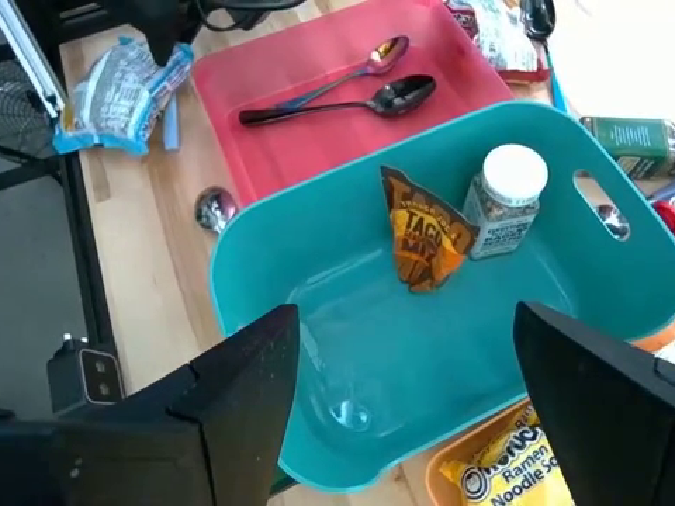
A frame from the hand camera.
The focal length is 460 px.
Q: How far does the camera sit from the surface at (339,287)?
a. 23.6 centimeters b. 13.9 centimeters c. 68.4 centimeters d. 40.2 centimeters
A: d.
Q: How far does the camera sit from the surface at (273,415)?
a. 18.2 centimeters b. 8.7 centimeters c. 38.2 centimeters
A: b.
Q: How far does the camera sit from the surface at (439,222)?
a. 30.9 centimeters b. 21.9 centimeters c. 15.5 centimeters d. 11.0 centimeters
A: a.
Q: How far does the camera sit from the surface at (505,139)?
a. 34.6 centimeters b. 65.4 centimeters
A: a.
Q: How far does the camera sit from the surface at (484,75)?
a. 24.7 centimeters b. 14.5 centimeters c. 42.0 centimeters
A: c.
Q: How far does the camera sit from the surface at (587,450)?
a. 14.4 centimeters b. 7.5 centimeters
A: b.
